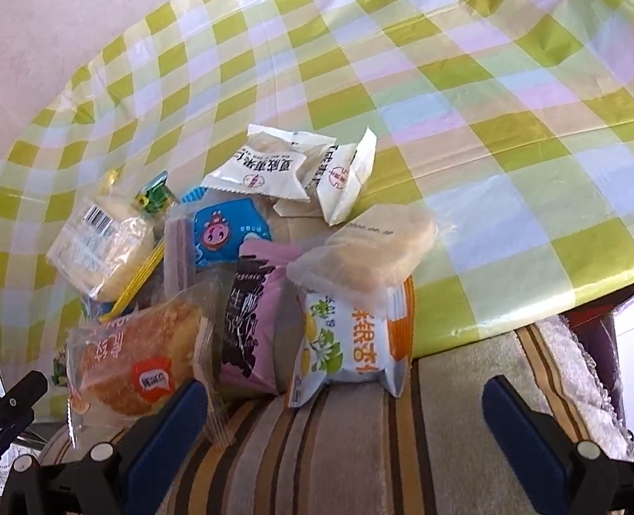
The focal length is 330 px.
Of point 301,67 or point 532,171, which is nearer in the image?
point 532,171

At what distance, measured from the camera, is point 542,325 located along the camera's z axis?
0.143 metres

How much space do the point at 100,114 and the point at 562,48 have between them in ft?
2.330

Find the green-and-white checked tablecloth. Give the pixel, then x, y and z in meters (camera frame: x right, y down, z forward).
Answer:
(482, 94), at (0.131, -0.137, 0.226)

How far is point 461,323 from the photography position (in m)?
0.148

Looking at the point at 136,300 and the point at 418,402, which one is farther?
the point at 136,300

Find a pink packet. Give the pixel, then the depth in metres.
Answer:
[254,321], 0.167 metres

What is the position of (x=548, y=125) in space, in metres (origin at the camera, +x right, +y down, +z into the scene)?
(0.166, -0.103, 0.187)

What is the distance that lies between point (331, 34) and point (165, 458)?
0.471 metres

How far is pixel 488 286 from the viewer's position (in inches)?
5.93

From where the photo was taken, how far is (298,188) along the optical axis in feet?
0.612

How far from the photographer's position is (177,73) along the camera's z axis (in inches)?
18.39

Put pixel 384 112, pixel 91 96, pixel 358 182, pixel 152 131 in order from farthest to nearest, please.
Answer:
pixel 91 96, pixel 152 131, pixel 384 112, pixel 358 182

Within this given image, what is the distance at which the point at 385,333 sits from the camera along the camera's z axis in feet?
0.441

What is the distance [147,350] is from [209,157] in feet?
0.759

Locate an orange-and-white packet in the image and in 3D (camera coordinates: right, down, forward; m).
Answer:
(347, 348), at (0.012, 0.037, 0.133)

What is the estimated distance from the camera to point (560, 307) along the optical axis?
13.4cm

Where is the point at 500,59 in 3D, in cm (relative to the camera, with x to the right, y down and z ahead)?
(16.7, -19.5, 24.2)

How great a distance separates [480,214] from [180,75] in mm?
517

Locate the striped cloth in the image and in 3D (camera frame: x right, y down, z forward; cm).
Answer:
(335, 500), at (0.5, 8.1, 9.0)

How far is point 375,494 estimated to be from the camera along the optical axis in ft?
0.288
